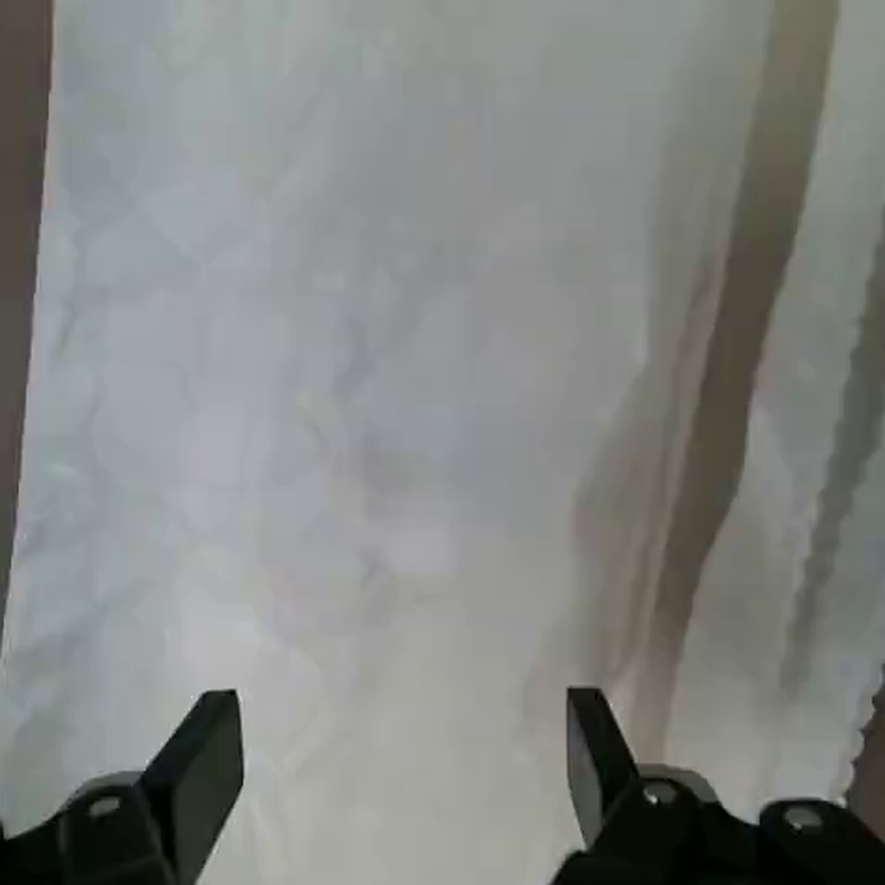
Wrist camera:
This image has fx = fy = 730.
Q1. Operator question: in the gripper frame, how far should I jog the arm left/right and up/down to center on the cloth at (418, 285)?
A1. left 0.1 cm; up 9.7 cm

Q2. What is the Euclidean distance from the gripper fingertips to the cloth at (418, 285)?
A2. 12.1 cm

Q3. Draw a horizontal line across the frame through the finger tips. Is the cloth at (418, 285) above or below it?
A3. above

